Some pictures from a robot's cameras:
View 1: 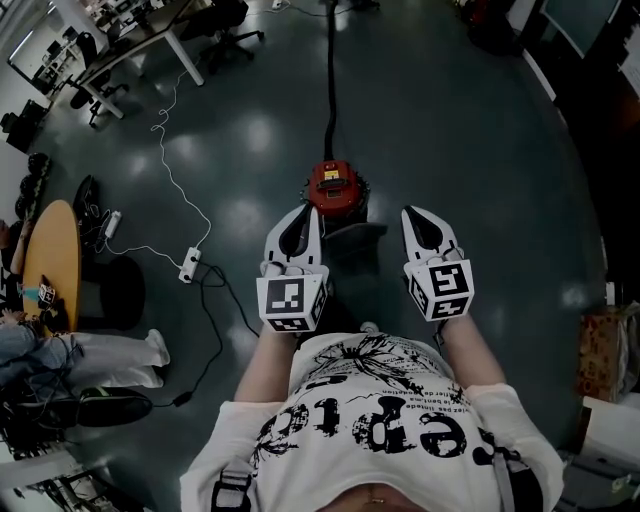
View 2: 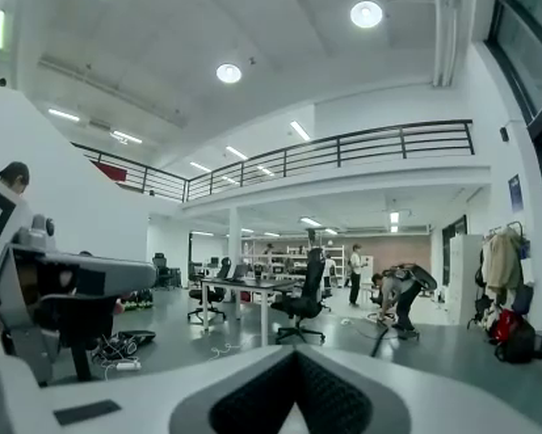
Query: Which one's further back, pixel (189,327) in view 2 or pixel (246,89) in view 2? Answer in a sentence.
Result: When pixel (189,327) in view 2 and pixel (246,89) in view 2 are compared by camera distance, the farther is pixel (246,89) in view 2.
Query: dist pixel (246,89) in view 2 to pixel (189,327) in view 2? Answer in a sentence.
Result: A straight line from pixel (246,89) in view 2 to pixel (189,327) in view 2 would be 5.62 meters long.
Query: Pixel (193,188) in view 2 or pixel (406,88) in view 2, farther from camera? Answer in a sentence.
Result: Comparing pixel (193,188) in view 2 with pixel (406,88) in view 2, the object at greater depth is pixel (193,188) in view 2.
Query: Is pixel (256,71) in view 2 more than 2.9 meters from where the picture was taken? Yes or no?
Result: yes
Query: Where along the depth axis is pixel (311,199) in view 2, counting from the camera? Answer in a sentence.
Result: The depth of pixel (311,199) in view 2 is 4.31 meters.
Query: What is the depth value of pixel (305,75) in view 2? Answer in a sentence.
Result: Pixel (305,75) in view 2 appears at a camera distance of 4.20 meters.
